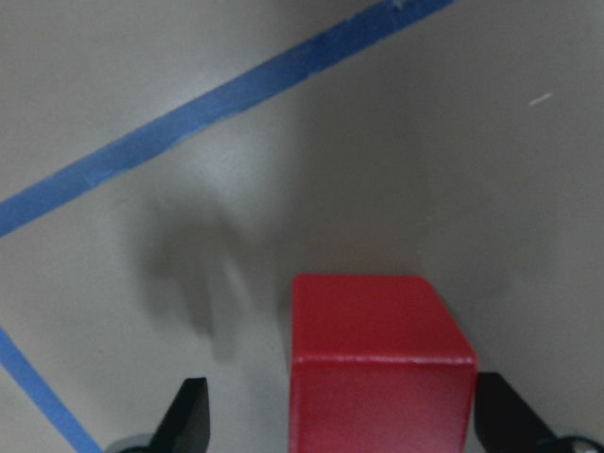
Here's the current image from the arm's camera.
The camera sees pixel <90, 161> at a depth of 14 cm.
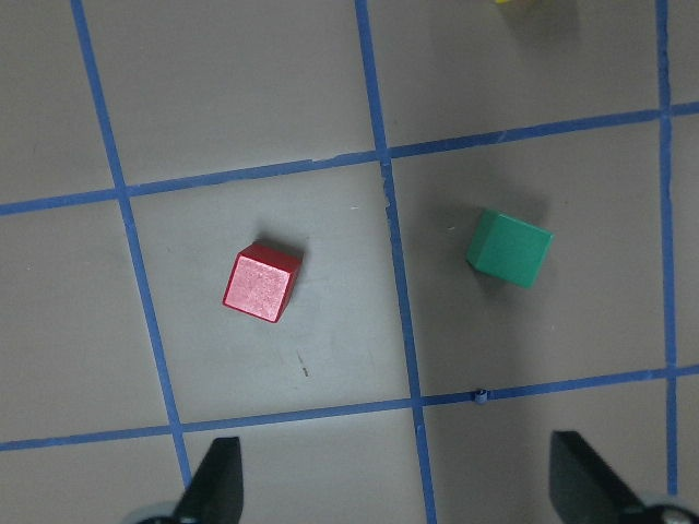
The camera sees pixel <26, 87> at a depth of 42 cm.
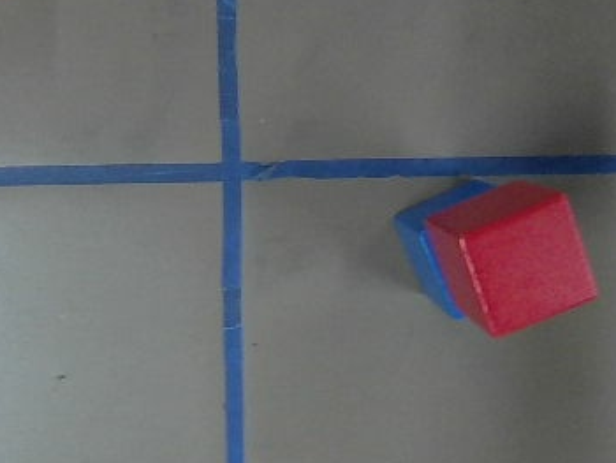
The camera sees pixel <548, 249> at a depth of 35 cm.
